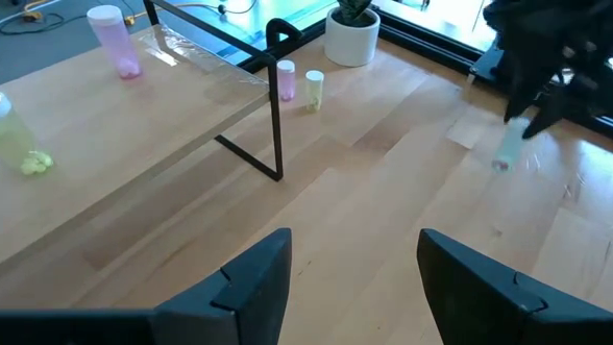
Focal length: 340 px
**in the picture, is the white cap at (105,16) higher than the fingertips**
yes

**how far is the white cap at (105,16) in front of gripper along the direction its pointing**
about 237 millimetres

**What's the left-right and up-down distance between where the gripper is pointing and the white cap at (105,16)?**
206 millimetres to the left; 101 millimetres up

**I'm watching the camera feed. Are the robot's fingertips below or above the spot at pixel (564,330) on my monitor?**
above

